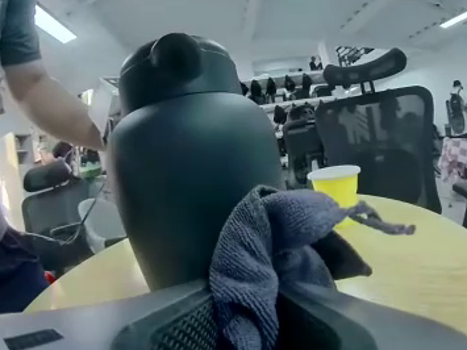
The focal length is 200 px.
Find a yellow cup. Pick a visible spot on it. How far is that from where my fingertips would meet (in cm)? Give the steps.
Where the fingertips would meet: pixel (237, 272), depth: about 10.7 cm
Yellow cup: pixel (336, 184), depth: about 25.0 cm
Forward = object depth - fingertip depth = 25.0 - 10.7 = 14.3 cm
Right of the fingertips: about 12.0 cm
Down from the fingertips: about -4.5 cm
Total distance = sqrt(forward^2 + right^2 + down^2) = sqrt(14.3^2 + 12.0^2 + (-4.5)^2) = 19.2 cm
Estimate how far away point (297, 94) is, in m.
2.881
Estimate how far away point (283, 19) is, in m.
2.724
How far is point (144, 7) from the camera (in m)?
1.877
